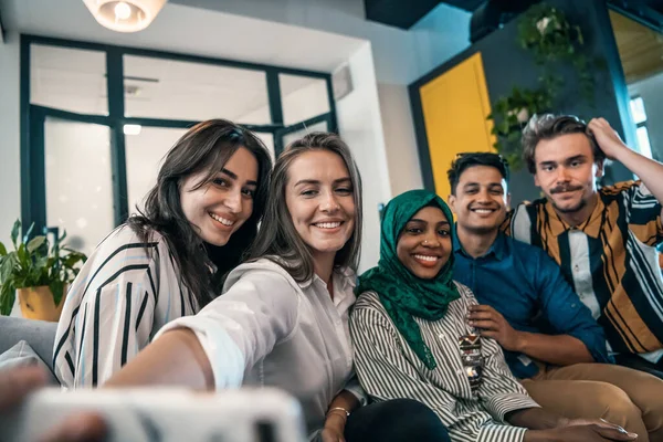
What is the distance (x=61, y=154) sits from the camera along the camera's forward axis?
3508mm

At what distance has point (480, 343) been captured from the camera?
130cm

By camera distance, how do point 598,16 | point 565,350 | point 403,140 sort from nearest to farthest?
point 565,350 < point 598,16 < point 403,140

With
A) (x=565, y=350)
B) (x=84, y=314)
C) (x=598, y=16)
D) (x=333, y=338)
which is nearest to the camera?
(x=84, y=314)

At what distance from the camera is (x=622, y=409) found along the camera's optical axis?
3.90ft

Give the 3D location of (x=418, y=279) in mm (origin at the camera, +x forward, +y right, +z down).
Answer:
(1347, 249, 166)

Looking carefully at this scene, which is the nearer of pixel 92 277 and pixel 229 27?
pixel 92 277

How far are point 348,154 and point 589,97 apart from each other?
7.66ft

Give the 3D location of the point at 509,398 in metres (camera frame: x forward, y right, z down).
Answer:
(1.18, 0.45, 0.45)

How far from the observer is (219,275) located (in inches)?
55.2

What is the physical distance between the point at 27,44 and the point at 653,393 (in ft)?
13.8

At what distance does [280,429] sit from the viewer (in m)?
0.22

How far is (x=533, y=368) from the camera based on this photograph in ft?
4.97

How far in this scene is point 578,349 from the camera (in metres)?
1.49

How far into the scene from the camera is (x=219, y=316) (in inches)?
25.4

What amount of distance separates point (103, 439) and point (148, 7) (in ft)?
7.45

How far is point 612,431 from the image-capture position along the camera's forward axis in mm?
989

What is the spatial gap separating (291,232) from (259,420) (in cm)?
98

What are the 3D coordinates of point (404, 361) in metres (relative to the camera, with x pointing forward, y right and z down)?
(1.16, 0.18, 0.35)

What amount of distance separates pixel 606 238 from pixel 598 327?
1.18 ft

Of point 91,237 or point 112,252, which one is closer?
point 112,252

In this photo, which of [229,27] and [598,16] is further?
[229,27]

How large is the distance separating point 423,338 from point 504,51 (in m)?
2.93
